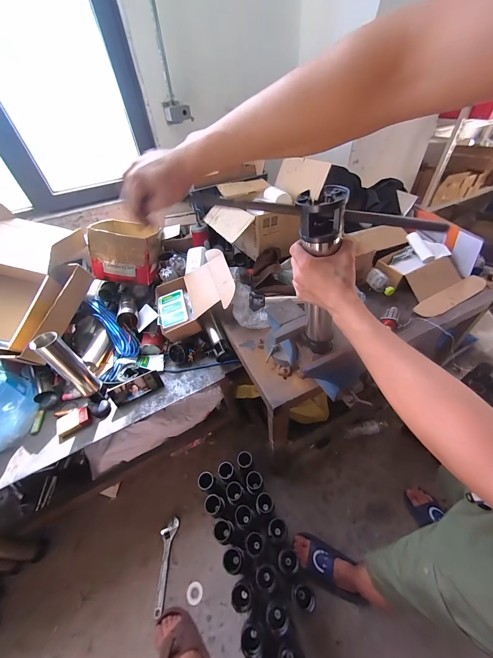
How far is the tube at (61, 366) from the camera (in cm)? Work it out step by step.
Edges: (37, 336), (98, 391)
Physical span ≈ 25.1 cm
Apparent span = √((98 - 37)² + (391 - 336)²) = 82 px
Focal length ≈ 240 px
Distance from the camera = focal length × physical span / apparent span = 240 × 25.1 / 82 = 73.5 cm
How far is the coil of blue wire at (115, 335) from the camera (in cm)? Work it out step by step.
Edges: (95, 298), (113, 383)
Physical span ≈ 33.3 cm
Apparent span = √((113 - 95)² + (383 - 298)²) = 87 px
Distance from the camera = focal length × physical span / apparent span = 240 × 33.3 / 87 = 91.9 cm
